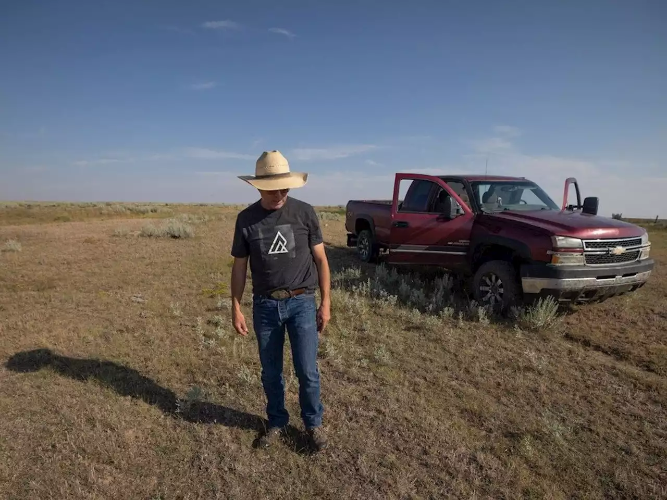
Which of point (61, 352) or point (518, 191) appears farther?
point (518, 191)

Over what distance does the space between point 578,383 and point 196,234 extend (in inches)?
505

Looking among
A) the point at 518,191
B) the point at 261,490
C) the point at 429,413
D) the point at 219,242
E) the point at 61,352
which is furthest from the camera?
the point at 219,242

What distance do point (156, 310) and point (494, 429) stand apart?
16.0 feet

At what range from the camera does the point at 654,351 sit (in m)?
4.88

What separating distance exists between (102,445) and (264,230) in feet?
6.68

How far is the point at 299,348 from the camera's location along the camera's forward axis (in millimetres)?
3084

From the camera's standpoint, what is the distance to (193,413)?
363 centimetres

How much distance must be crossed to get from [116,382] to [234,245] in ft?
7.34

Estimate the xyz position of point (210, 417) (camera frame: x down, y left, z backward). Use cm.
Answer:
(141, 103, -358)

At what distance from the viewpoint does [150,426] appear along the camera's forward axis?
3.44 metres

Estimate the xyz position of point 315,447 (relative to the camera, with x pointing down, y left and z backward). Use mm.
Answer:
(1449, 136, -3137)

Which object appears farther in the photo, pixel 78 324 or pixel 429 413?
pixel 78 324

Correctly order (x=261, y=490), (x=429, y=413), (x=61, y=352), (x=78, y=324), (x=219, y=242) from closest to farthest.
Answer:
1. (x=261, y=490)
2. (x=429, y=413)
3. (x=61, y=352)
4. (x=78, y=324)
5. (x=219, y=242)

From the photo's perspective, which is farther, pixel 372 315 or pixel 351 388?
pixel 372 315

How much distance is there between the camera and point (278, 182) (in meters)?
2.86

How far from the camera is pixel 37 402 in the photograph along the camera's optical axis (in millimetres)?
3777

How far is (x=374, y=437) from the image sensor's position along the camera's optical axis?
3303 millimetres

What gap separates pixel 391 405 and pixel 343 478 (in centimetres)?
95

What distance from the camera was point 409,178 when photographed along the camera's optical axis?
739 centimetres

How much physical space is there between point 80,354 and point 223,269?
4358mm

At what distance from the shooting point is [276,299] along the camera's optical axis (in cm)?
303

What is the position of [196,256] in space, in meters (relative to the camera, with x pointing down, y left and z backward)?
(0.16, 3.29, -10.28)
